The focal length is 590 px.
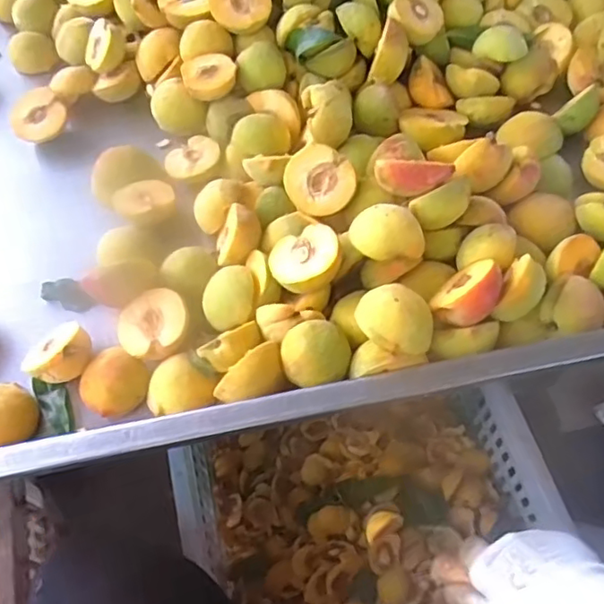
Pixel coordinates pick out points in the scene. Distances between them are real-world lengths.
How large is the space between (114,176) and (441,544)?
49.4 centimetres

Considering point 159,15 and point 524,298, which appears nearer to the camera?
point 524,298

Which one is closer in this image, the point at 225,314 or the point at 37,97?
the point at 225,314

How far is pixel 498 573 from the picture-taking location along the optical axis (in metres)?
0.385

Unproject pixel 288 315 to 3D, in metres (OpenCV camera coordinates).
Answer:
(-0.011, 0.011, 0.470)

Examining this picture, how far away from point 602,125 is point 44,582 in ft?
2.151

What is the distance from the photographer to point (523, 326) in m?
0.468

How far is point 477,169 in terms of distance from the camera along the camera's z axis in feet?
1.702

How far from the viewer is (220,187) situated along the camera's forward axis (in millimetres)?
531

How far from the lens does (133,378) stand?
48.4 centimetres

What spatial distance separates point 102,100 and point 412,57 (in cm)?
34.1

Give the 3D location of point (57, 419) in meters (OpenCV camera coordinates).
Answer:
(-0.201, 0.097, 0.484)

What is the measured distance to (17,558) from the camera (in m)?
0.554

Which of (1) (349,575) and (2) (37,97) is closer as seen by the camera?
(1) (349,575)

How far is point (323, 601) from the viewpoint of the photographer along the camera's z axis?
1.910ft

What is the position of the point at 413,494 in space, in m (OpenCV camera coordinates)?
(0.117, 0.202, 0.619)

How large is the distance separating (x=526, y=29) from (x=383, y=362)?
17.83 inches

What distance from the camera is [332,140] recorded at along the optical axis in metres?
0.544

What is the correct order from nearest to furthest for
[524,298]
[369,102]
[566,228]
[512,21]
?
1. [524,298]
2. [566,228]
3. [369,102]
4. [512,21]

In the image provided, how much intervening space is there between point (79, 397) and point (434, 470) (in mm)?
372

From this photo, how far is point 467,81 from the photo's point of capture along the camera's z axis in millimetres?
593

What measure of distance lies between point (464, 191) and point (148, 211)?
0.290 m

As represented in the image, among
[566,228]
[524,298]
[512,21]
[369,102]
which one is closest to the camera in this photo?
[524,298]
